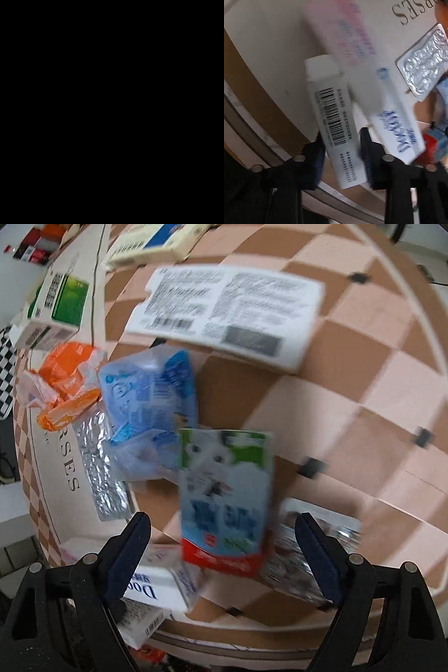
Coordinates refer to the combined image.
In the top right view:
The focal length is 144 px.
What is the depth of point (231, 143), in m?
0.123
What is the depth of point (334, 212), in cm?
16.6
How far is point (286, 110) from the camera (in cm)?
13.1
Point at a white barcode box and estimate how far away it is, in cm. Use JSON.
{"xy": [334, 120], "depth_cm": 9.1}
